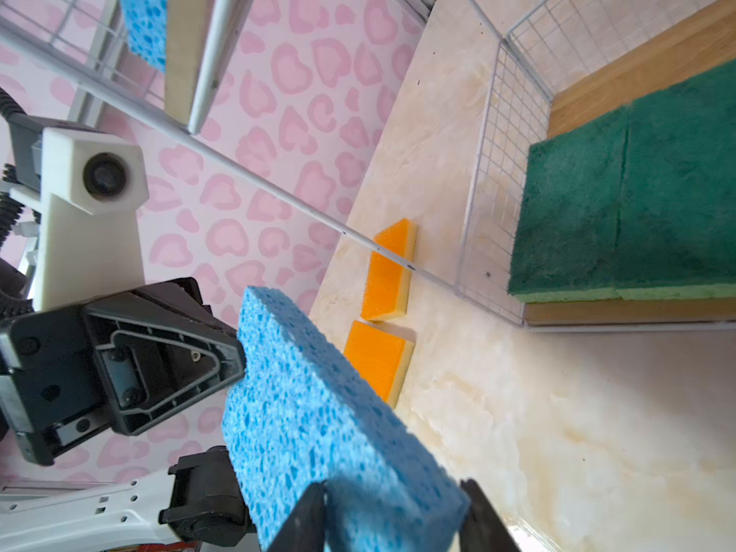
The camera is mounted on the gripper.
If the only one of the blue sponge at [308, 425] and the orange-topped sponge at [389, 279] left unmoved is the one nearest the lens, is the orange-topped sponge at [389, 279] left unmoved?
A: yes
B: no
B
If the blue sponge at [308, 425] rolls and bumps the green sponge at [569, 209], does the green sponge at [569, 209] get pushed left or right as the camera sees it?
A: left
B: right
B
If a finger tracing straight across the picture must touch the green sponge at [569, 209] before the orange-topped sponge at [389, 279], does it start from the right or left?
A: left
B: right
B
After rotating the image 180 degrees, would the green sponge at [569, 209] be shown lower than the orange sponge at [376, 351]?
A: yes
B: no
A
